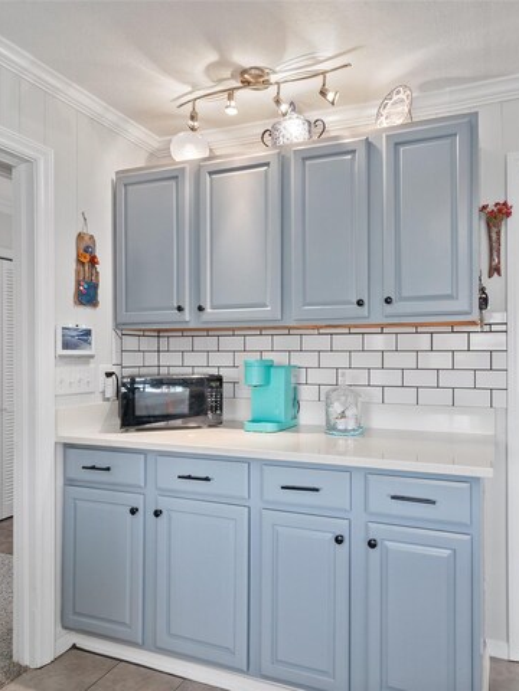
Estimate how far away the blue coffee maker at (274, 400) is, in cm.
237.5
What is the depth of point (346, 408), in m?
2.252
